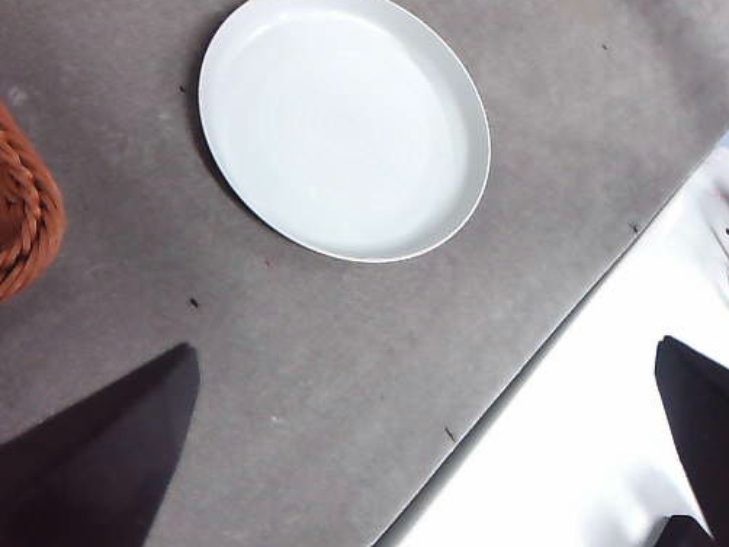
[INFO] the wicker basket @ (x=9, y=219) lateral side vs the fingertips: left
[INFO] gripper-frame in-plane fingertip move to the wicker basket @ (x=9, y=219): left by 17 cm; down by 3 cm
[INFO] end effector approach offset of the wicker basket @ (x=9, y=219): 14 cm
